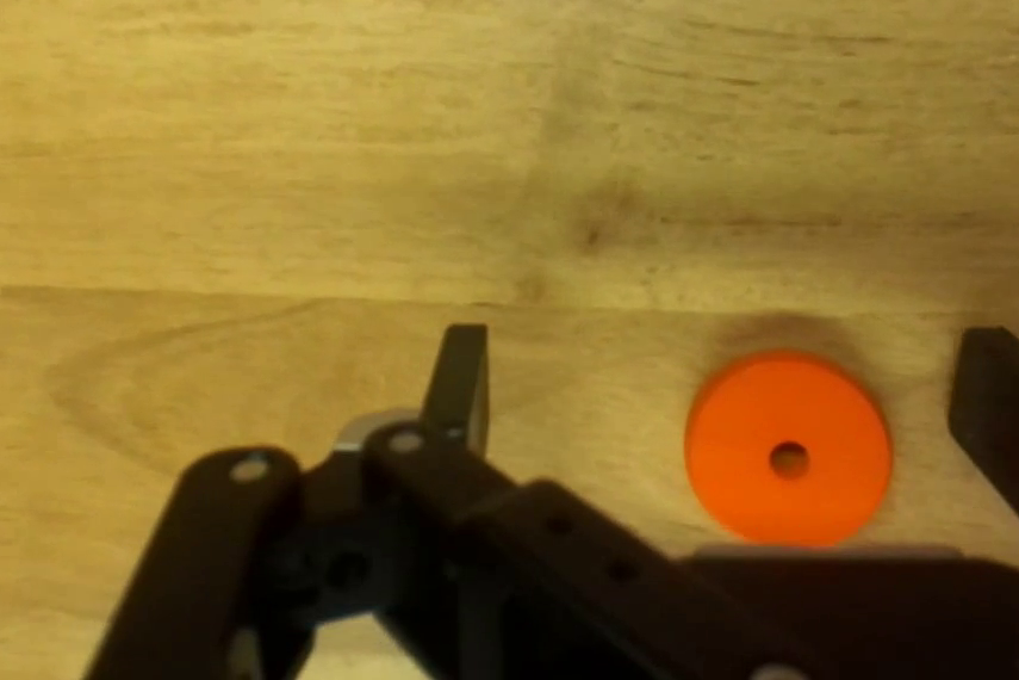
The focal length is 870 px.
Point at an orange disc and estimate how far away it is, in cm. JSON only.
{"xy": [788, 449], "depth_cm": 16.2}
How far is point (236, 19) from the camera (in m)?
0.177
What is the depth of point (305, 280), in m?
0.180
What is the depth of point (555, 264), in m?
0.171
